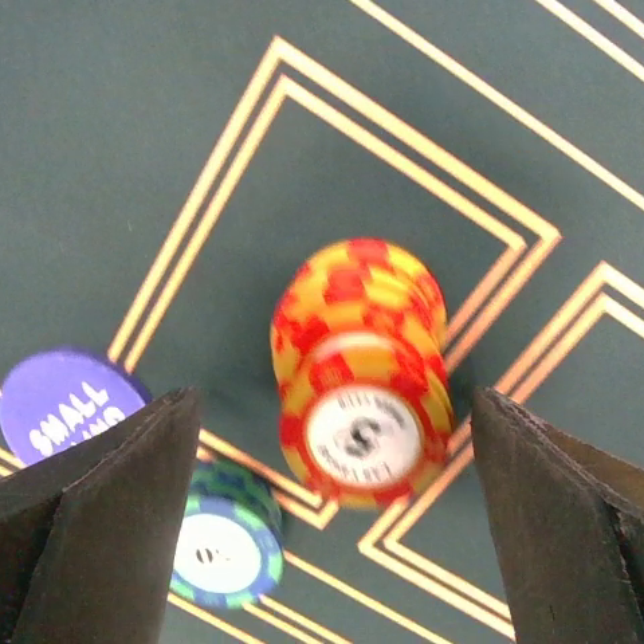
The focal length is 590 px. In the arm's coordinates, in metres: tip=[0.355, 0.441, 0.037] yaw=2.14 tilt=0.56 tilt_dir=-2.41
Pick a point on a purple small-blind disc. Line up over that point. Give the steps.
Purple small-blind disc: at (69, 395)
Spot straight below the gripper: (330, 433)
Gap right in the image ≈ -0.074 m
Gap up in the image ≈ 0.005 m
Image right, in the arm's axes = (cos(yaw), sin(yaw)) = (cos(2.14), sin(2.14)) = (-0.539, 0.842)
Image up, in the arm's axes = (-sin(yaw), cos(yaw)) = (-0.842, -0.539)
Move = gap right × image right + gap up × image up = -0.074 × (-0.539, 0.842) + 0.005 × (-0.842, -0.539) = (0.036, -0.065) m
New position = tip + move = (0.355, 0.441) + (0.036, -0.065) = (0.391, 0.376) m
Distance to move = √(0.036² + (-0.065)²) = 0.074 m
Lined up before moving (within 0.02 m)? 0.074 ≥ 0.02, so no
